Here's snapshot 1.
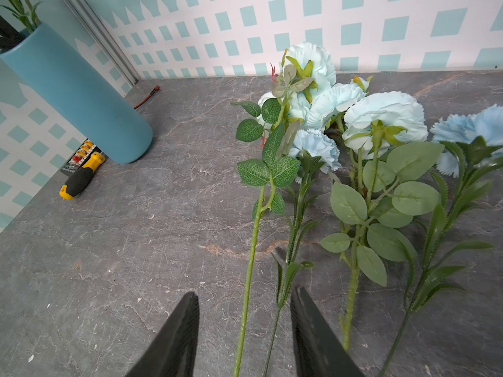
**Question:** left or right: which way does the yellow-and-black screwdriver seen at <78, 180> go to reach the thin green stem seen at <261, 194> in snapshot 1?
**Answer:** right

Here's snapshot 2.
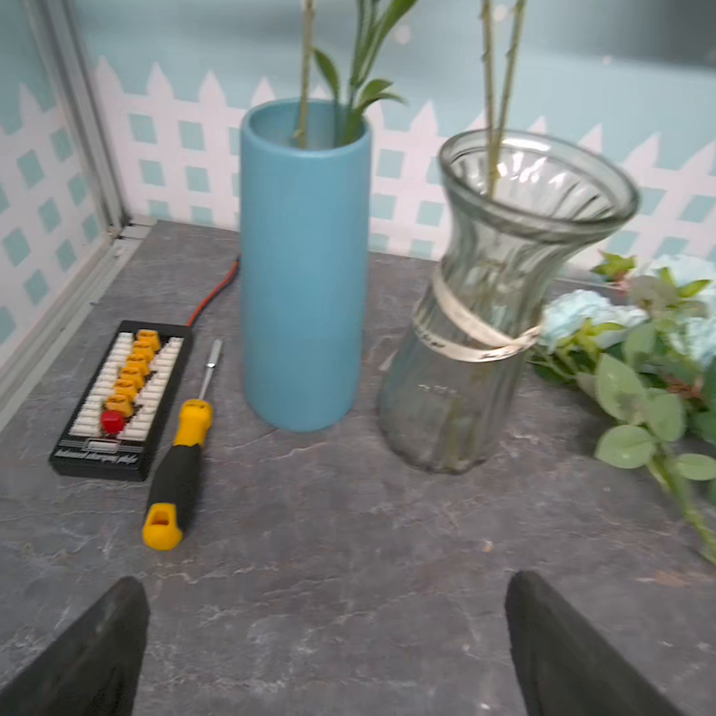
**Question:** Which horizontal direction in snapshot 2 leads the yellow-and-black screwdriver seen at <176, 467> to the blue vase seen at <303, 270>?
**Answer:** right

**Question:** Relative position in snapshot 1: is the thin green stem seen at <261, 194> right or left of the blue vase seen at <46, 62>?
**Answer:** right

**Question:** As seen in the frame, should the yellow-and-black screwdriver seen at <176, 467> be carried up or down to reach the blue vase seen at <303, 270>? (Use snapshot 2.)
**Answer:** up

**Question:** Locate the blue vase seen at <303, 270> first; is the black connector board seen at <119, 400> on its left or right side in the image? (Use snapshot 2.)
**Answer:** left

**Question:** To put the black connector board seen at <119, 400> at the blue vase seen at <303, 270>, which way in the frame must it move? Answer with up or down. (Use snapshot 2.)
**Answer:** up

